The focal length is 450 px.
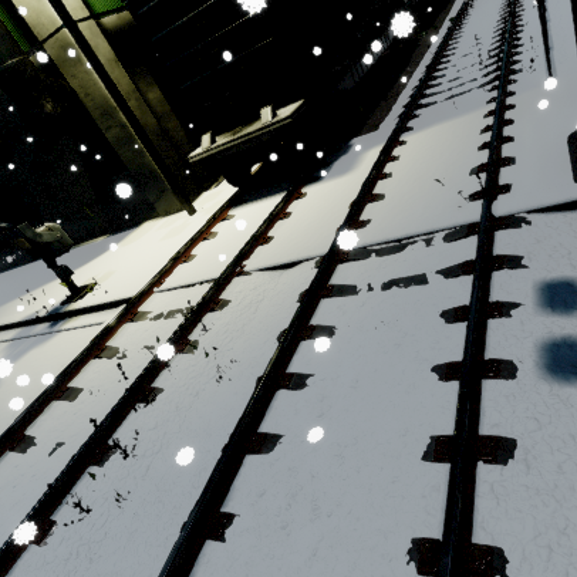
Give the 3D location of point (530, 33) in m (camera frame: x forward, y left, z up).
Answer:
(11.63, -6.33, 6.62)

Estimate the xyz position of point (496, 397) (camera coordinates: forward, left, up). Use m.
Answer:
(3.43, -1.63, -0.85)

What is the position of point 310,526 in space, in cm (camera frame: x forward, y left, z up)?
(336, -17, -179)

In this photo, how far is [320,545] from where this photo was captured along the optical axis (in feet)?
10.5

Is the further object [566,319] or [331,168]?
[331,168]

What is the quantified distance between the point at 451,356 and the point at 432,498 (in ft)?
4.46

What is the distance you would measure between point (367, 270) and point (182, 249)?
496 cm

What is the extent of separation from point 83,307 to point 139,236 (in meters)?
3.46

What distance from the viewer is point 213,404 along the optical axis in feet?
17.1

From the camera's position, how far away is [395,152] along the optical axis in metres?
8.91

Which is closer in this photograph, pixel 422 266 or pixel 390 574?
pixel 390 574

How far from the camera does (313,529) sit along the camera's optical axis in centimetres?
335

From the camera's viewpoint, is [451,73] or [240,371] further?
[451,73]

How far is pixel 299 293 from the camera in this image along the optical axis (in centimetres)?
624

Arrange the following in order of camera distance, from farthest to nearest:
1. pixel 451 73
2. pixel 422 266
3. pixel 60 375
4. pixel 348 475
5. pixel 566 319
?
pixel 451 73, pixel 60 375, pixel 422 266, pixel 566 319, pixel 348 475

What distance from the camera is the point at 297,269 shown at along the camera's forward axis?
6971 mm

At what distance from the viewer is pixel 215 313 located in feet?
22.9

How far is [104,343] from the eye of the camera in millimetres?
7970

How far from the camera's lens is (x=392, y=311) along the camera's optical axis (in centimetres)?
498

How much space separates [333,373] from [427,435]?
135 cm

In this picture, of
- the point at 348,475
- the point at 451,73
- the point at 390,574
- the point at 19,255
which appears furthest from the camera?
the point at 19,255

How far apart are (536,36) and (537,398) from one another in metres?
11.6

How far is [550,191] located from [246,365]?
4.16 metres
